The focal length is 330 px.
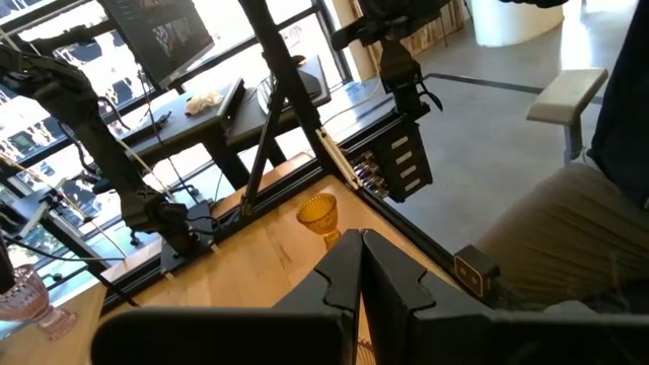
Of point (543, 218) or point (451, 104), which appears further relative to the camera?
point (451, 104)

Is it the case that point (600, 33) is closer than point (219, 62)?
Yes

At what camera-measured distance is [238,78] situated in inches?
53.52

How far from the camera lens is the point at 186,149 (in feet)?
3.35

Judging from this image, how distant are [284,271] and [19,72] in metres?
0.51

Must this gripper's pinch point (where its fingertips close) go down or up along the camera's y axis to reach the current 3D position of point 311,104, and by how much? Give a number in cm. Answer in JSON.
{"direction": "up", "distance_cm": 18.4}

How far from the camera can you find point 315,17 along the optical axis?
3.35 m

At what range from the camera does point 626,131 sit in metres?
0.59

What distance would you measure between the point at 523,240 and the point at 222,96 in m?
1.00

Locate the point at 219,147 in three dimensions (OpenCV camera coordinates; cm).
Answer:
(-34.5, -12.2, 104.7)

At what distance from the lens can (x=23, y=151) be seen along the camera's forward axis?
2.72 meters

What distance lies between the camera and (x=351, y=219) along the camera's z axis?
2.012ft

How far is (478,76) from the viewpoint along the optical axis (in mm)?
2758

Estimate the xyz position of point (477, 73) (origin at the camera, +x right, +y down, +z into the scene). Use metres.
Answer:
(1.283, -0.964, 2.800)

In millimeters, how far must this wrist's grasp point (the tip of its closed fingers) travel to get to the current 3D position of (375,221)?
482

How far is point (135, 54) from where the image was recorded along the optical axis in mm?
842

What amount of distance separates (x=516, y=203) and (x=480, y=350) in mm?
847

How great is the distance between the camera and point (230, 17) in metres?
3.04

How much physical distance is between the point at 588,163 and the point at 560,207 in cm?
13.1

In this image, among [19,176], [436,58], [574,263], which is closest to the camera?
[574,263]

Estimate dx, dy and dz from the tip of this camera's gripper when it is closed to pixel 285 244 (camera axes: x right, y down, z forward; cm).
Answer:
(-9.0, 9.4, 51.8)

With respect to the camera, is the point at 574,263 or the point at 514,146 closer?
the point at 574,263

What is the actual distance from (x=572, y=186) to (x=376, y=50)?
3.12m

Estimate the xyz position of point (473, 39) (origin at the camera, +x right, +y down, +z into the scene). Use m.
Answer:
(1.542, -1.557, 3.453)

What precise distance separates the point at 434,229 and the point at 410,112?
0.98 metres

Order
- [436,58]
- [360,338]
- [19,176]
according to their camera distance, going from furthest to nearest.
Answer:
[436,58] > [19,176] > [360,338]

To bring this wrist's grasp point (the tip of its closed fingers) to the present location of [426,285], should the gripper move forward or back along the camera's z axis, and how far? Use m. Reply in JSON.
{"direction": "back", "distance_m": 0.042}
